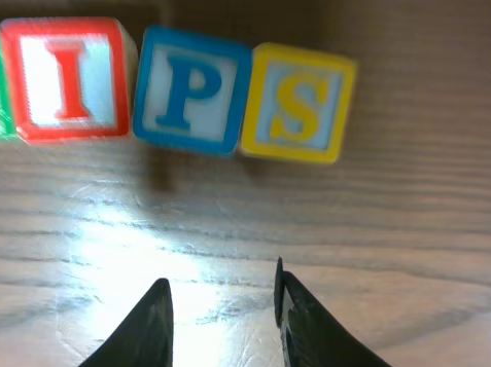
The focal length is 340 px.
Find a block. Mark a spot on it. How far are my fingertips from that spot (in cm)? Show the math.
Where the fingertips would meet: at (216, 306), depth ≈ 9.5 cm
Block: at (301, 82), depth ≈ 9.3 cm
Forward = object depth - fingertip depth = 9.3 - 9.5 = -0.2 cm
Right of the fingertips ≈ 2.3 cm
Down from the fingertips ≈ -6.3 cm
Total distance = √(forward² + right² + down²) = √((-0.2)² + 2.3² + (-6.3)²) = 6.7 cm
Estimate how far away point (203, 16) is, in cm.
11.4
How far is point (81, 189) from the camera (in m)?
0.124
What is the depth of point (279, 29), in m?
0.117
